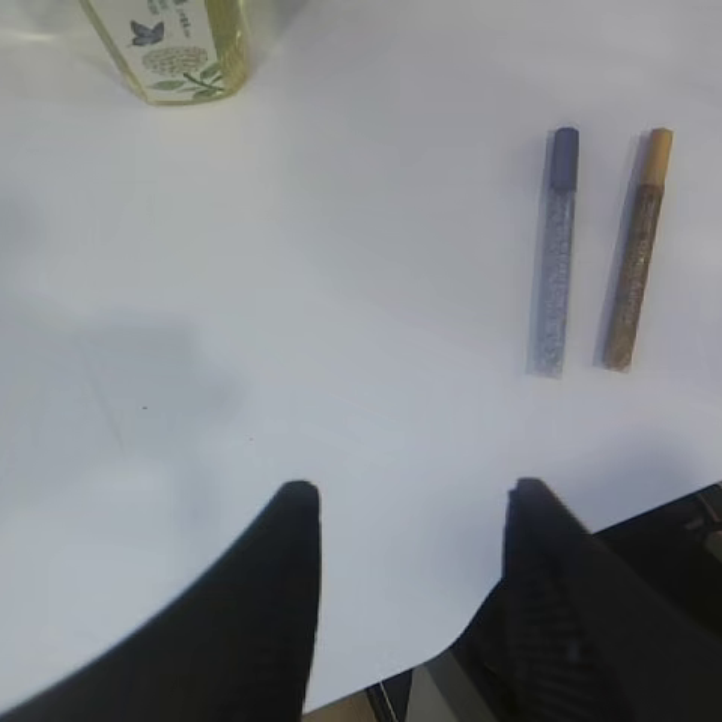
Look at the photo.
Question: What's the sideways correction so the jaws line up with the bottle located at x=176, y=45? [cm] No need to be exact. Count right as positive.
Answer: -10

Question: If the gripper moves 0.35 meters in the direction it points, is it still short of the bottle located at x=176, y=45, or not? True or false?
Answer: false

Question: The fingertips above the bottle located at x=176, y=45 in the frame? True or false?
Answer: false

